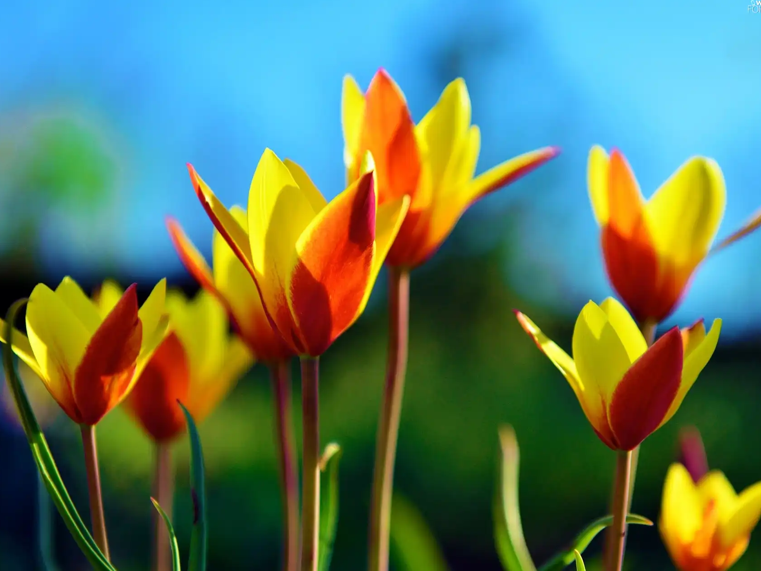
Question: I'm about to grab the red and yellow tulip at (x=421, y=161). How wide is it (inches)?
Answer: 2.2

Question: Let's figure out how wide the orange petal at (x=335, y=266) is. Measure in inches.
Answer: 0.8

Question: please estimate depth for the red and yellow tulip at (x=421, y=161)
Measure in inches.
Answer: 14.1

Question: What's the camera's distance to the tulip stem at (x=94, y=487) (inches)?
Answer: 12.8

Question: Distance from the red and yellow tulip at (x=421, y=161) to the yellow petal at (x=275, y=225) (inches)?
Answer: 2.6

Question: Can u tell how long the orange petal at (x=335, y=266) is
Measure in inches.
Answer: 2.0

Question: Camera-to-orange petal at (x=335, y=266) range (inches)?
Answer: 12.0

